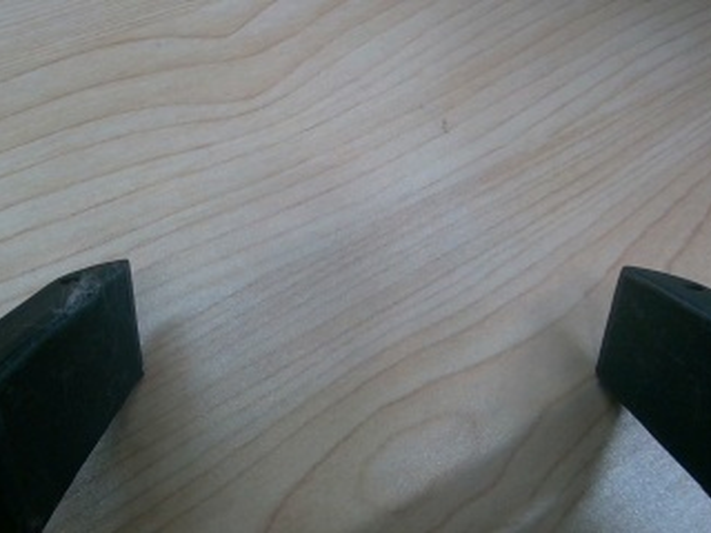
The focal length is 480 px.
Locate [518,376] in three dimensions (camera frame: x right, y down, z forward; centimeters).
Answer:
(3.2, 2.2, 9.6)

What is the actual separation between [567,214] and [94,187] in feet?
0.36

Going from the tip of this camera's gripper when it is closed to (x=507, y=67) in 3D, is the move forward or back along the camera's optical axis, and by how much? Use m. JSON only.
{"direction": "forward", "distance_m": 0.019}

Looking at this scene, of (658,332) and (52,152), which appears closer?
(658,332)

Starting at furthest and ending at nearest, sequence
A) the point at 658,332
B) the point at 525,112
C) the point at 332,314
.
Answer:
the point at 525,112 > the point at 332,314 > the point at 658,332

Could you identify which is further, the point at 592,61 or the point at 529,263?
the point at 592,61

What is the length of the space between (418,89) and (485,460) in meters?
0.09

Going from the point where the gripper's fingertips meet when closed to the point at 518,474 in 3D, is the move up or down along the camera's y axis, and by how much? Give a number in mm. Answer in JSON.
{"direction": "down", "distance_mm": 31}

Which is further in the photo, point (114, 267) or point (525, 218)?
point (525, 218)

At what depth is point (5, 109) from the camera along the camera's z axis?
0.378 ft

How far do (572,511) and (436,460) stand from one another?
2.4 centimetres

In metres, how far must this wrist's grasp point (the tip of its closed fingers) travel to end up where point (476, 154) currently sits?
0.04

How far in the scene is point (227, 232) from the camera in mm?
105

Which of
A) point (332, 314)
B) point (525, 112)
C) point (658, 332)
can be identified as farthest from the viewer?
point (525, 112)

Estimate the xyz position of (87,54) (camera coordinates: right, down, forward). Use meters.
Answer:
(-0.073, -0.058, 0.125)

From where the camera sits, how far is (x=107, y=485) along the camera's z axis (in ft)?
0.27

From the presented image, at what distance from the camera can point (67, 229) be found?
103 mm

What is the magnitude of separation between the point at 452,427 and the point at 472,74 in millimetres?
91

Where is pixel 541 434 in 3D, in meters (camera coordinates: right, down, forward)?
(0.034, 0.031, 0.092)

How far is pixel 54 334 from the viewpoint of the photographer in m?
0.06

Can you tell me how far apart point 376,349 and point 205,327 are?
0.04 m

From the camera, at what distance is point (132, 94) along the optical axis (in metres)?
0.12

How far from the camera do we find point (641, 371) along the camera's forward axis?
80mm

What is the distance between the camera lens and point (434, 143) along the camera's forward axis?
12.0 centimetres

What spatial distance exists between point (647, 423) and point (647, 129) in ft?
0.26

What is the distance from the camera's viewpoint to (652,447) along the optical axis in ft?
0.30

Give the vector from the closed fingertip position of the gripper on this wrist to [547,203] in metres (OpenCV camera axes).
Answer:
(0.041, -0.021, 0.001)
